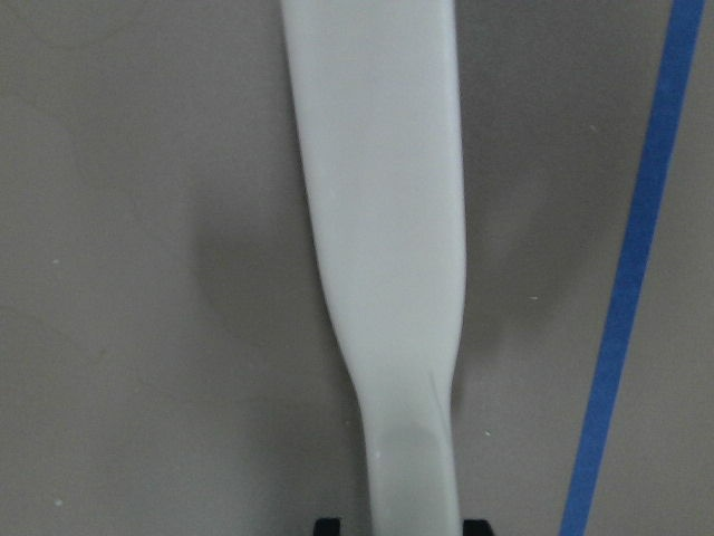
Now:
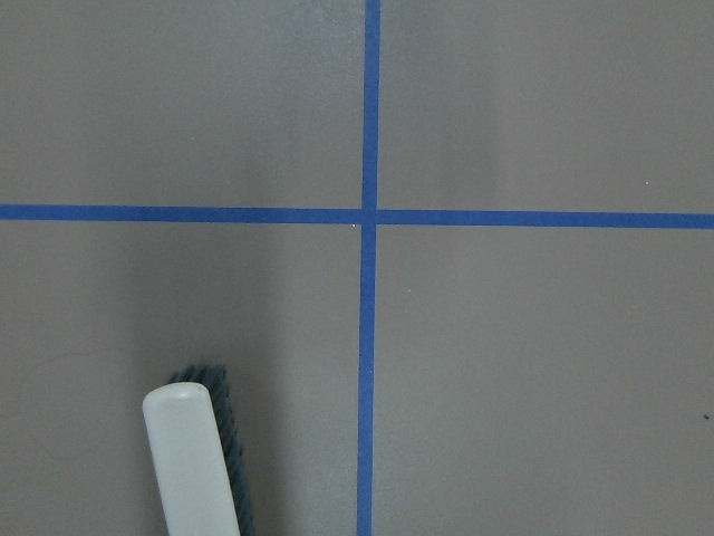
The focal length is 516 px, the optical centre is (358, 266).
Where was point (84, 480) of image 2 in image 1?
[105, 94]
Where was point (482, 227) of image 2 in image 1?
out of view
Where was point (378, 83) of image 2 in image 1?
out of view
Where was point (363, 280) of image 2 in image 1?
out of view
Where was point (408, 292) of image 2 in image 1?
out of view
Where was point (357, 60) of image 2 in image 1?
out of view
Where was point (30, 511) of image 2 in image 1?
[5, 150]
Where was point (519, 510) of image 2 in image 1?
out of view
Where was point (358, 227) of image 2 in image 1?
out of view
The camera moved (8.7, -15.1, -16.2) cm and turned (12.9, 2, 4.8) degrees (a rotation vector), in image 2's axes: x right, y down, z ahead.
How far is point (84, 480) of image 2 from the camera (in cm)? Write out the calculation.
Same point in image 1: (105, 94)
Lens distortion: small
Without the rotation = (105, 94) rotated by (-12.9, -2, -4.8) degrees = (85, 236)
Disparity in y = 236 - 480 = -244 px
Pixels from centre = 236 - 266 = -30 px
Depth = (focal length * move down - pixels from centre * move ahead) / disparity = (516 * (-15.1) - (-30) * (-16.2)) / (-244) = (-7791.6 - 486) / (-244) = -8277.6 / (-244) = 33.9 cm
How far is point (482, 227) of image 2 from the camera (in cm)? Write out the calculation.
Same point in image 1: out of view, so can't triangulate
Estimated depth ≈ 34.0 cm
